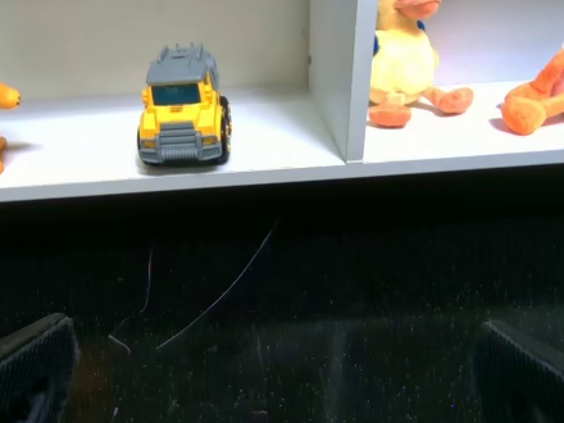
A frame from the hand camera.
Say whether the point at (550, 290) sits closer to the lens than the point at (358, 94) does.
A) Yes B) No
B)
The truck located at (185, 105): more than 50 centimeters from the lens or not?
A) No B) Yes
A)
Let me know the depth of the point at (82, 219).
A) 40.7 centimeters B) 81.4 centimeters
A)
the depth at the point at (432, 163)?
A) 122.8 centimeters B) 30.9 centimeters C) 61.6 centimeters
B)
